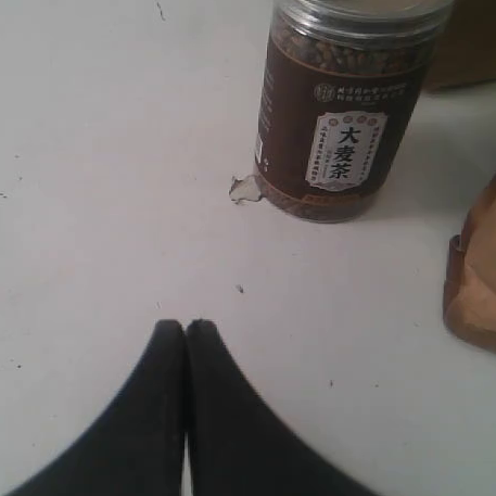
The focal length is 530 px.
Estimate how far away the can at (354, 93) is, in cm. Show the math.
Physical size ≈ 7.0 cm
Opposite edges: (263, 75), (414, 106)
Size in pixels = √((414 - 263)² + (106 - 75)²) = 154 px
Distance from the camera = focal length × physical size / size in pixels = 530 × 7.0 / 154 = 24.1 cm
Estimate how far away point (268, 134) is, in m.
0.27
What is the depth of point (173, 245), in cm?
28.5
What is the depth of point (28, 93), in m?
0.38
